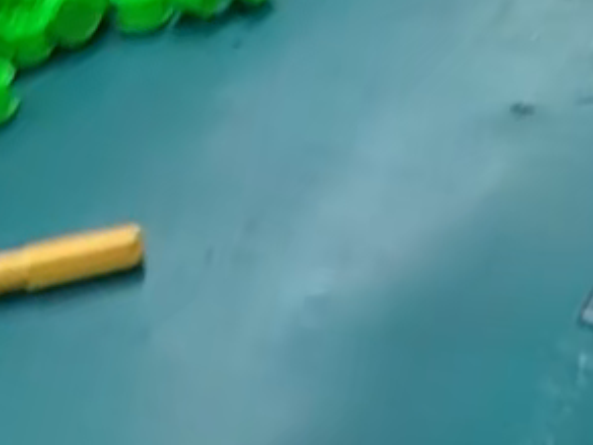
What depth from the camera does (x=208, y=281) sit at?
0.489 meters

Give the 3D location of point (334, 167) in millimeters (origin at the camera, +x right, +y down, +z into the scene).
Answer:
(19, -27, 566)

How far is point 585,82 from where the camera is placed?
0.628 meters

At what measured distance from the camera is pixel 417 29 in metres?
0.718

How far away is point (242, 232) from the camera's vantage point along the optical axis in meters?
0.517

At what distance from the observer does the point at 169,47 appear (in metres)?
0.691

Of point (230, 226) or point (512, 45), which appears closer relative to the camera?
point (230, 226)

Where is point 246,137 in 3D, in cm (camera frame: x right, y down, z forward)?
(-2.5, -4.3, 57.6)

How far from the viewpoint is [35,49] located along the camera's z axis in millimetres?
718

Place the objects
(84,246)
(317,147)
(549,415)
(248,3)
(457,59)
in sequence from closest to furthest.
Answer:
(549,415) → (84,246) → (317,147) → (457,59) → (248,3)

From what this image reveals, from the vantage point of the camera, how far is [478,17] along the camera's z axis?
73.2cm

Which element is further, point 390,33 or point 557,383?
point 390,33

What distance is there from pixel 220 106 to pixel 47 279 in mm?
155

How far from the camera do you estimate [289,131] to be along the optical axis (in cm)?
57.6

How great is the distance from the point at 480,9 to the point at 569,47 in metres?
0.088

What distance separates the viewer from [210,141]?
0.582 metres

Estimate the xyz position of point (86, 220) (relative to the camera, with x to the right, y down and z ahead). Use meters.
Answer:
(-0.104, -0.001, 0.576)

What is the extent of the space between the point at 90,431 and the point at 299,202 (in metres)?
0.164

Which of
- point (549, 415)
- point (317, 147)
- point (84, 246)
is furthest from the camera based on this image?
point (317, 147)

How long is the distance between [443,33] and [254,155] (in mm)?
205

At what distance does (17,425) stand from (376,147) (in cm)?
23.1

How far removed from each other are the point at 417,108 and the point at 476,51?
9.6cm
